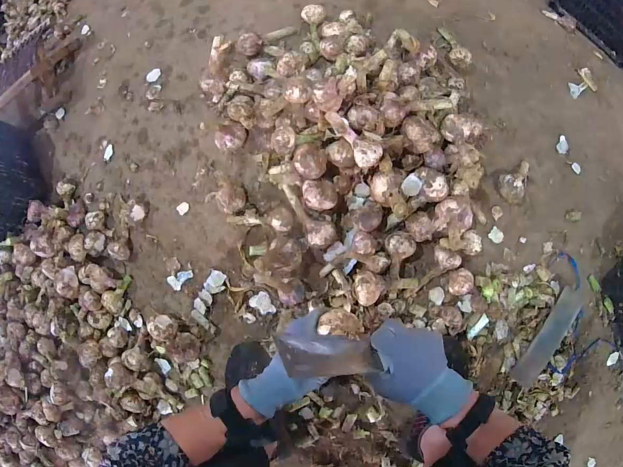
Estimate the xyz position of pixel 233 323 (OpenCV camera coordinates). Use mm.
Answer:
(-143, 165, 577)

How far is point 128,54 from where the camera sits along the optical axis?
679mm

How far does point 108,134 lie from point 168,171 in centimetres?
22.3

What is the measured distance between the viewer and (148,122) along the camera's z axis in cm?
63.7

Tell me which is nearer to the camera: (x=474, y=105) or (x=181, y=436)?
(x=181, y=436)

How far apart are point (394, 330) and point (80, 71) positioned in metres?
1.041

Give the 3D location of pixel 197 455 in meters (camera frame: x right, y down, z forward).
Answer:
(-0.119, 0.233, 0.270)

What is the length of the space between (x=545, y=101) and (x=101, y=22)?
50.55 inches

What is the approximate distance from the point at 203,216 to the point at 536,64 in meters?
0.845

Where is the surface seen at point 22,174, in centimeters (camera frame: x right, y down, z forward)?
(-78.3, -16.8, 61.8)

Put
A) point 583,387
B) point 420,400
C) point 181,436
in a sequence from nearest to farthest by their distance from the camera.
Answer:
point 181,436, point 420,400, point 583,387

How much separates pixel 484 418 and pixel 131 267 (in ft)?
2.207

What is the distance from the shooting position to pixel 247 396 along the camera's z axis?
0.308 metres

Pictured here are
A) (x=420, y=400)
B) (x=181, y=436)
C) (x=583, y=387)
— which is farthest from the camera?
(x=583, y=387)

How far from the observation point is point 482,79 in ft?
1.909

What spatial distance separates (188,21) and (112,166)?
16.22 inches

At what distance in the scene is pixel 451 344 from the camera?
513 millimetres

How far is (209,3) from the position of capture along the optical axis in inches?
26.05

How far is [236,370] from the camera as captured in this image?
0.524 meters

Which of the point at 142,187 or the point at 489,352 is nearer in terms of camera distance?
the point at 489,352

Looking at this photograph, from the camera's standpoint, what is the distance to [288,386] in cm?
30.9

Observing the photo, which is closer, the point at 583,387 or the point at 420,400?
the point at 420,400

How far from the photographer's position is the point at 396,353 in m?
0.338
